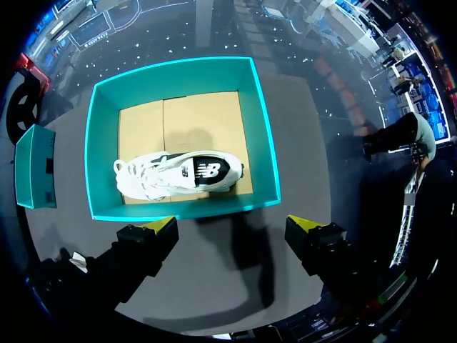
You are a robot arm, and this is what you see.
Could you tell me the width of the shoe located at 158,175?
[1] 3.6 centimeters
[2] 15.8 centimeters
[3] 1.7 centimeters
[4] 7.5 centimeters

4

